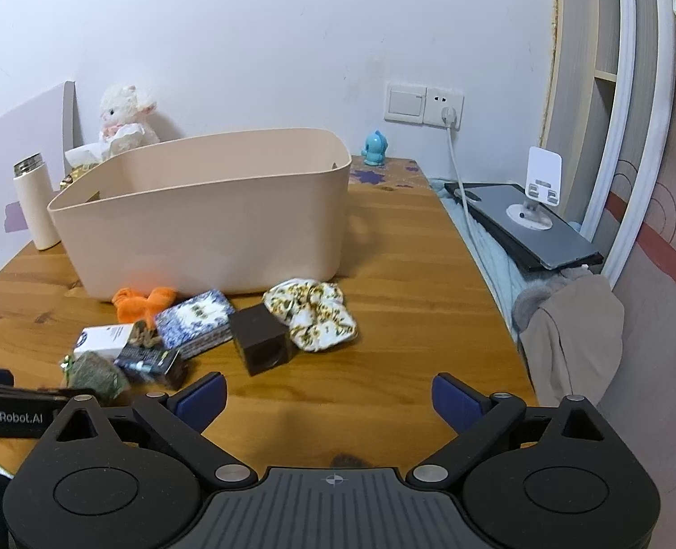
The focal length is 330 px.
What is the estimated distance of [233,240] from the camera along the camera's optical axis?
0.864ft

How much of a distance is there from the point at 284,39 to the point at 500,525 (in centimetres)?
77.2

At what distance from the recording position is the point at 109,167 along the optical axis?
0.347m

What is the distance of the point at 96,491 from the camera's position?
0.039m

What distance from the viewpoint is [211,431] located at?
0.640ft

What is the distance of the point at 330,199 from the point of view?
0.264 metres

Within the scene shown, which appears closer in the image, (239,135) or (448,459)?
(448,459)

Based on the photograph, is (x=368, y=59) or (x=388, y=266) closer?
(x=388, y=266)

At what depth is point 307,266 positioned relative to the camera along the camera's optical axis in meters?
0.295

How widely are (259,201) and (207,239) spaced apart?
2.16 inches

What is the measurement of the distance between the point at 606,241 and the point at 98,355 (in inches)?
32.34

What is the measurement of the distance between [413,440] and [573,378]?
0.357 m

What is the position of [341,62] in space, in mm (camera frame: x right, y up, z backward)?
(10, 449, -607)

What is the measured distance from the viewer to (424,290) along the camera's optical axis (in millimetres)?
328

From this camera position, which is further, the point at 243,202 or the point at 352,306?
the point at 352,306

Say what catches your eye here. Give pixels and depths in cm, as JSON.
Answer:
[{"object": "white stand", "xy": [533, 226], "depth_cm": 55.0}, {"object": "dark cube", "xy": [262, 340], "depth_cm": 22.4}, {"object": "floral scrunchie", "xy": [314, 313], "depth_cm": 27.2}, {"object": "draped garment", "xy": [569, 324], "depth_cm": 40.8}, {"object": "beige plastic bin", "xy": [210, 216], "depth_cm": 24.5}]

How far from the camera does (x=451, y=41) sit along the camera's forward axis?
0.562 metres

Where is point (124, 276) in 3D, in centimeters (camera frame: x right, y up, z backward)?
(-19.9, 0.1, -26.7)
